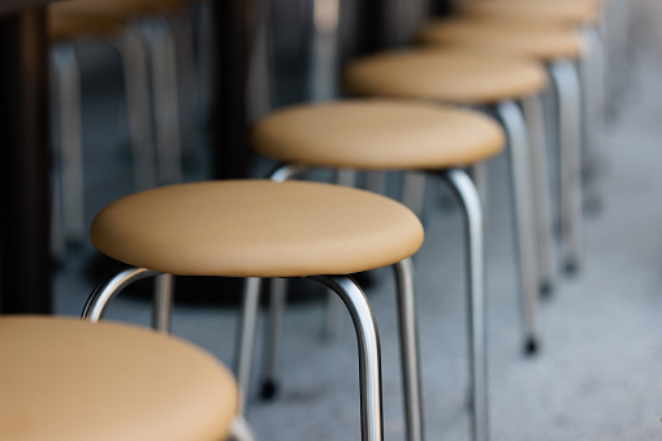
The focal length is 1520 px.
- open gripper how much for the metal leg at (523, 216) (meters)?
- About 0.024 m.
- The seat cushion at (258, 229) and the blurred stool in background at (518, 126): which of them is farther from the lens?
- The blurred stool in background.
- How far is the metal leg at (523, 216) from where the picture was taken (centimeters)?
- About 232.9 cm.
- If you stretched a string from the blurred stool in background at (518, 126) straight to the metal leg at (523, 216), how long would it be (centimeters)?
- About 14.7 cm.
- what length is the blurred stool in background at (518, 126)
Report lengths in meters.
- About 0.488 m.
